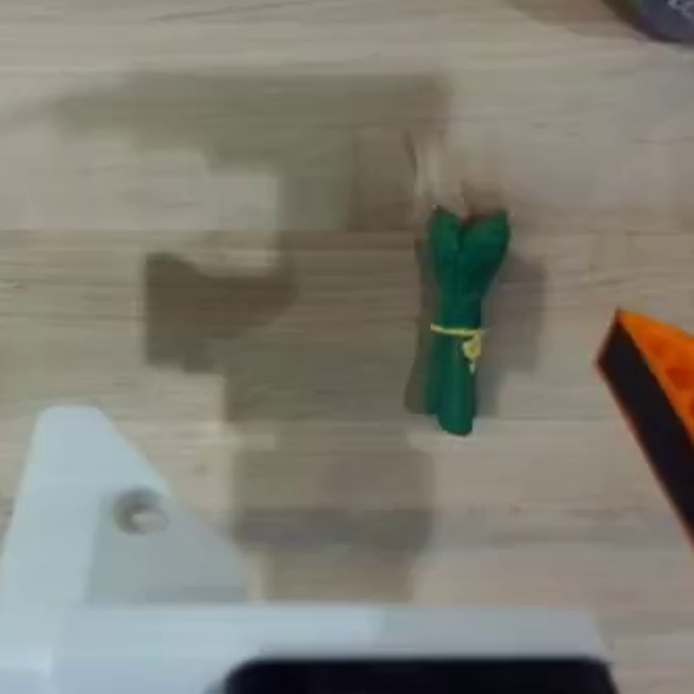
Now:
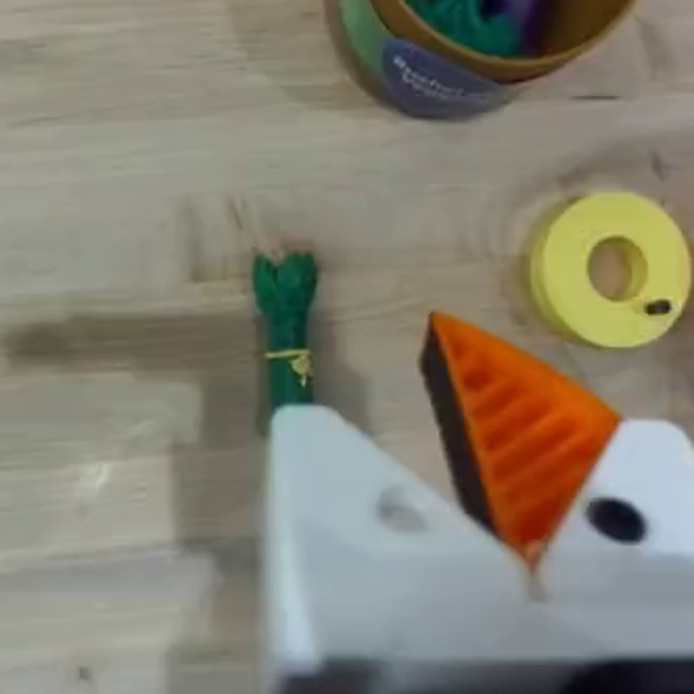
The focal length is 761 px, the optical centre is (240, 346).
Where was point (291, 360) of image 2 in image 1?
[463, 341]
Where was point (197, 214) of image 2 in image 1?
[365, 145]
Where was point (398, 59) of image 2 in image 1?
out of view
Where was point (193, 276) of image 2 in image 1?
[351, 224]
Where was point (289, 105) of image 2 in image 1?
[499, 8]
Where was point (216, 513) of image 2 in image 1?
[346, 492]
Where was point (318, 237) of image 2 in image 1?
[509, 186]
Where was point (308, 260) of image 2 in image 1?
[497, 225]
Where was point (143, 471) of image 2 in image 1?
[272, 439]
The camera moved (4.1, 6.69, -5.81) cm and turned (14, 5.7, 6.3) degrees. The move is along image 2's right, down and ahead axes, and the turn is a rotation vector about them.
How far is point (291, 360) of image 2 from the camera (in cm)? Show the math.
In image 1: (463, 341)
Lens distortion: small
With the camera's turn undone = (463, 341) rotated by (-14, -5.7, -6.3) degrees = (395, 507)
Parallax in y = 507 − 360 = 147 px
Pixels from centre = 507 − 346 = 161 px
Depth = (focal length × move down − pixels from centre × move ahead) / parallax = (761 × 6.69 − 161 × (-5.81)) / 147 = (5091.09 − (-935.41)) / 147 = 6026.5 / 147 = 41.0 cm
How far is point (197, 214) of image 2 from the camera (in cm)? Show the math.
In image 1: (365, 145)
Lens distortion: small
With the camera's turn undone = (365, 145) rotated by (-14, -5.7, -6.3) degrees = (273, 328)
Parallax in y = 328 − 214 = 114 px
Pixels from centre = 328 − 346 = -18 px
Depth = (focal length × move down − pixels from centre × move ahead) / parallax = (761 × 6.69 − (-18) × (-5.81)) / 114 = (5091.09 − 104.58) / 114 = 4986.51 / 114 = 43.7 cm
